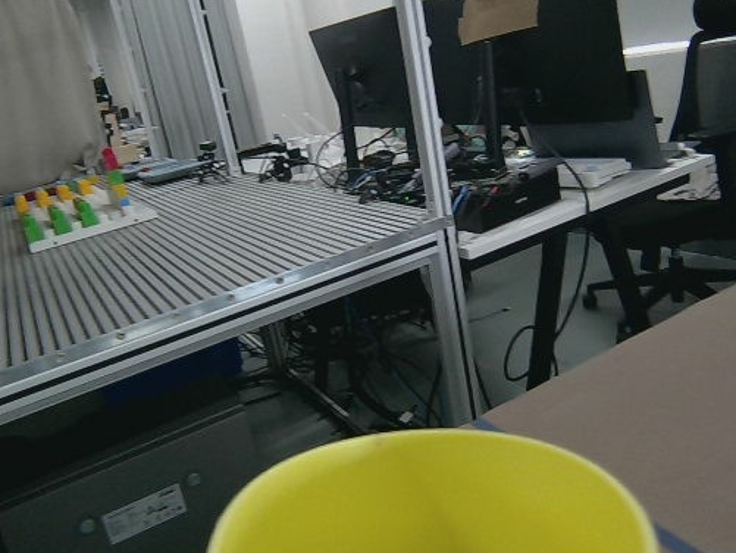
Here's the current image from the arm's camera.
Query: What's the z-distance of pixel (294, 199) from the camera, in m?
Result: 1.580
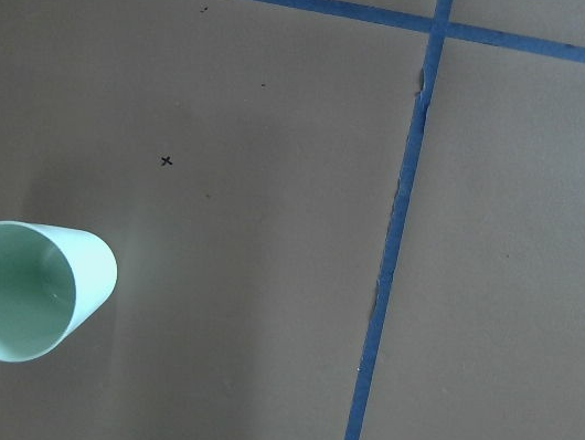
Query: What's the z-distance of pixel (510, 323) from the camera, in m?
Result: 0.351
